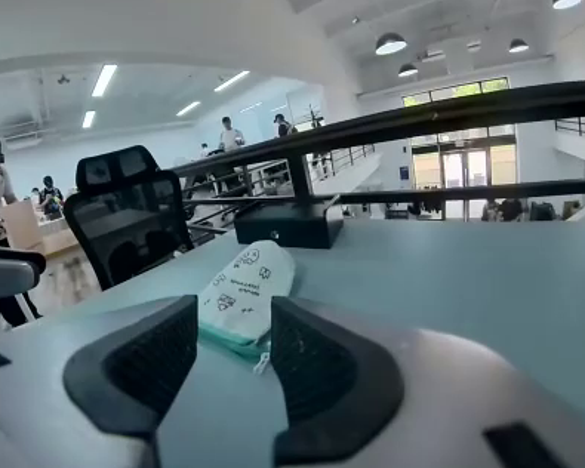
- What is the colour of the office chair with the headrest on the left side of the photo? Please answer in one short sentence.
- The office chair is black.
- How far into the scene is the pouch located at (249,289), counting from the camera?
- 34.1 cm
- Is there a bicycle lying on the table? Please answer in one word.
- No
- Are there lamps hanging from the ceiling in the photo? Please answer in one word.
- Yes
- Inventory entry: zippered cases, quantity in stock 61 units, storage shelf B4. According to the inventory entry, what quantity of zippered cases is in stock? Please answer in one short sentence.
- The quantity in stock is 61 units.
